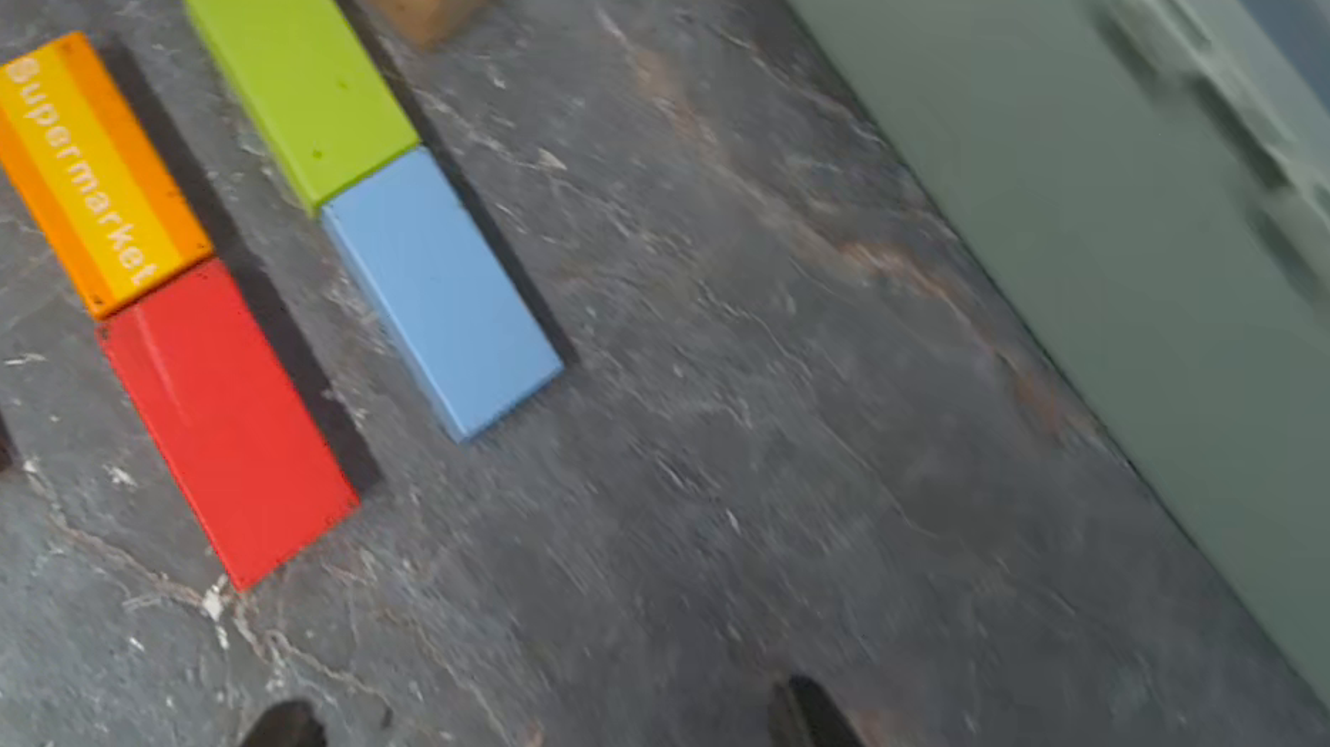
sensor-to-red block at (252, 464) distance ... 8 inches.
